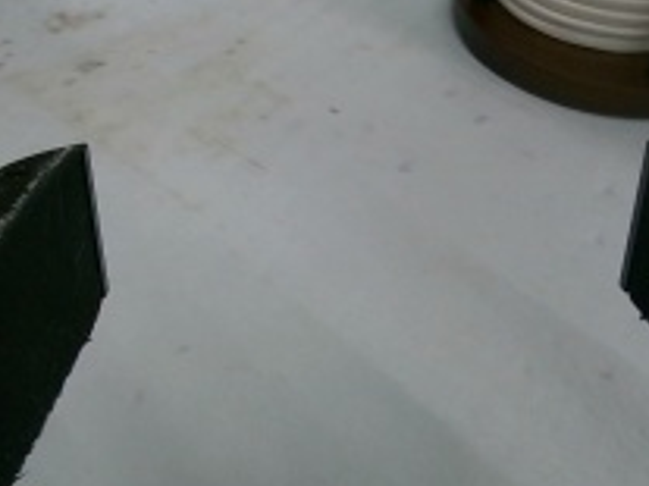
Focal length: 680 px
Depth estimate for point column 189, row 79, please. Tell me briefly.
The depth is 218 mm.
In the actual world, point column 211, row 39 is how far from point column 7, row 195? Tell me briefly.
About 162 mm apart.
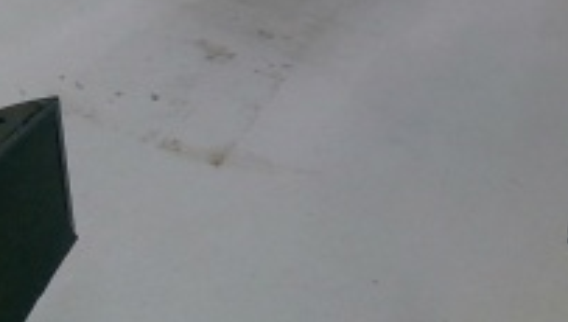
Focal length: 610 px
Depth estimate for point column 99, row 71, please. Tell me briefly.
The depth is 243 mm.
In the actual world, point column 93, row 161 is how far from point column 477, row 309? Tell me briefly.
About 126 mm apart.
